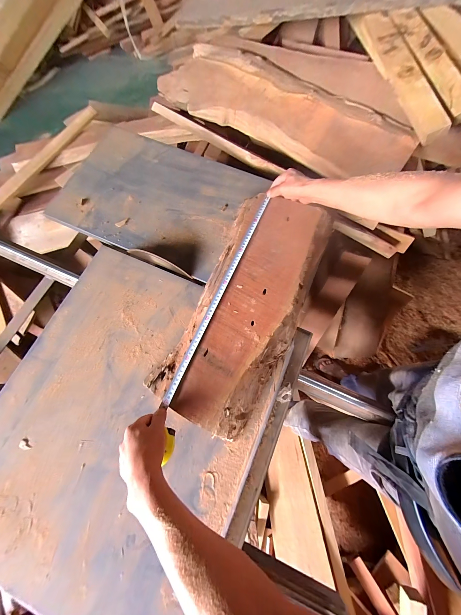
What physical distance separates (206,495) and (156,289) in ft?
1.592

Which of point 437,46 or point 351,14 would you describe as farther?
point 351,14

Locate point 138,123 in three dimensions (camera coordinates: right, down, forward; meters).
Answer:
(-0.527, -1.048, 1.254)

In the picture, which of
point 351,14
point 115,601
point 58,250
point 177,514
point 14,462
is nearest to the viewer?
point 177,514

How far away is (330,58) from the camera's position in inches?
31.87

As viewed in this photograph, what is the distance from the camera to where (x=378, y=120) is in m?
0.710

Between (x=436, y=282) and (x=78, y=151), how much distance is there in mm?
2249

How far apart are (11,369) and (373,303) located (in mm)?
1963

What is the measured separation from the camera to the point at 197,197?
0.683 metres

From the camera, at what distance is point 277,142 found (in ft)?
2.571

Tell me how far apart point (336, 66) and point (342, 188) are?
713mm

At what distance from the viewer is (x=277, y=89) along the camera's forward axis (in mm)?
789

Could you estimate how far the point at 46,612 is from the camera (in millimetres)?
403

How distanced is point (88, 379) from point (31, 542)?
31.5 cm

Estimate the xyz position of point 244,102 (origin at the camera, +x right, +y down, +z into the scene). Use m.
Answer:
(0.051, -0.760, 0.814)

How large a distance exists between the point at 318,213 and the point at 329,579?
48.76 inches

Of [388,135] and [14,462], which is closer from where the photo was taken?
[14,462]

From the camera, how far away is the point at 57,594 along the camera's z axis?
1.343ft

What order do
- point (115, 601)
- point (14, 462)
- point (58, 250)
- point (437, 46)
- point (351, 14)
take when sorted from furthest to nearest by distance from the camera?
point (58, 250) > point (351, 14) > point (437, 46) > point (14, 462) > point (115, 601)

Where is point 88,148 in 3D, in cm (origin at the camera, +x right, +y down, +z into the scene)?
(-82.3, -92.6, 127.7)

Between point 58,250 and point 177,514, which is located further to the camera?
point 58,250

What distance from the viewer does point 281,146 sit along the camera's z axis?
78.6 centimetres

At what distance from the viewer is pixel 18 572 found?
0.425 meters
